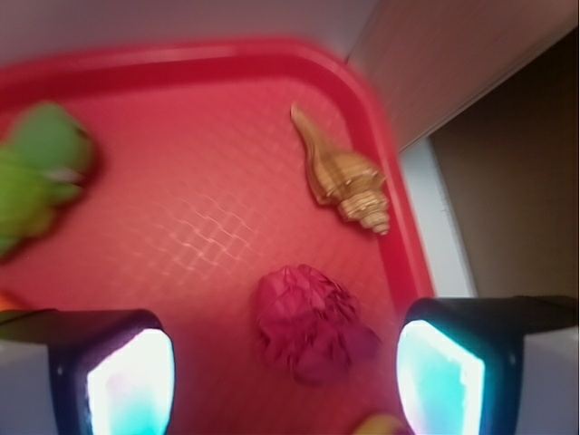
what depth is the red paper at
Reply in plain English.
In camera coordinates, the red paper has a depth of 11.6 cm.

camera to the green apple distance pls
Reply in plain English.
I can't tell, because I don't see any green apple.

